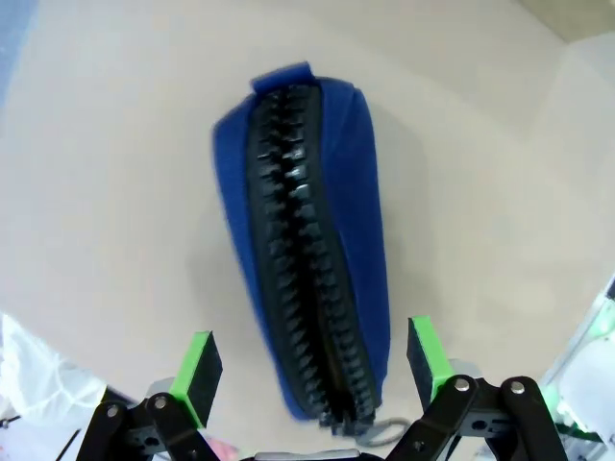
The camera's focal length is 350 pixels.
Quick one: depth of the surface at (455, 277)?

roughly 25.2 cm

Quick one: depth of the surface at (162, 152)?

roughly 23.1 cm

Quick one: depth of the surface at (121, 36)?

roughly 20.7 cm

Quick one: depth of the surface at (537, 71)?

roughly 20.5 cm

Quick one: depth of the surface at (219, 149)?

roughly 15.1 cm

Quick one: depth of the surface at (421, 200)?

roughly 23.7 cm

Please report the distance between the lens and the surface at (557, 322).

roughly 26.3 cm

